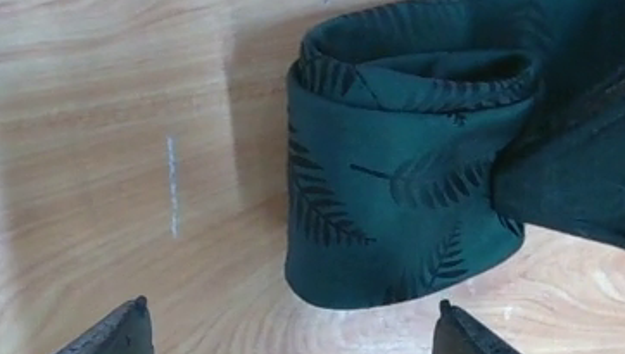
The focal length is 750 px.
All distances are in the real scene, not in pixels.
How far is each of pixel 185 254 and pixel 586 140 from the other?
0.089 m

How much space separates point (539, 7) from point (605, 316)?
0.087 m

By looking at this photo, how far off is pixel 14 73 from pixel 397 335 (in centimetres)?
10.9

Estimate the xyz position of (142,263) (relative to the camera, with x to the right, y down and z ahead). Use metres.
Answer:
(-0.039, 0.020, 0.169)

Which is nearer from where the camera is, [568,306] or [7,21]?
[7,21]

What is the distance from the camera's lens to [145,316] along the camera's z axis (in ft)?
0.443

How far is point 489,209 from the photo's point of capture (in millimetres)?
165

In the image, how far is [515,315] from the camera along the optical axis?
19.7 cm

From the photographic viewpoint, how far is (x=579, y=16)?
7.03 inches

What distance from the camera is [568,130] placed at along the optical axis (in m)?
0.146

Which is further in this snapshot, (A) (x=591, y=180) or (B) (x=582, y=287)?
(B) (x=582, y=287)

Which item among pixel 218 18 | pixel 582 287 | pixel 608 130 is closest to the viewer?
pixel 608 130

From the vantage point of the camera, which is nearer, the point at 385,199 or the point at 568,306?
the point at 385,199

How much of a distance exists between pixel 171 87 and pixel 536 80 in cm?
7.9

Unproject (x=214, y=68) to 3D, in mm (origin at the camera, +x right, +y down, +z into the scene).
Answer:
(-21, -23, 164)

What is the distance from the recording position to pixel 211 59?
0.538 feet

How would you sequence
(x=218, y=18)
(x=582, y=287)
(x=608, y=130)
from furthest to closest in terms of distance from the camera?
1. (x=582, y=287)
2. (x=218, y=18)
3. (x=608, y=130)

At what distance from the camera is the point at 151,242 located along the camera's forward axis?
0.552 feet

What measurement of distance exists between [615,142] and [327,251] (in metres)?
0.060

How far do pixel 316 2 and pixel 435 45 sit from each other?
0.029 metres

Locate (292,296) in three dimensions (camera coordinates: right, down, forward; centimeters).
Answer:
(-0.5, 2.9, 18.0)

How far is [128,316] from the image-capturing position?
0.130m

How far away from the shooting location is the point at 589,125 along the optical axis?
143 millimetres
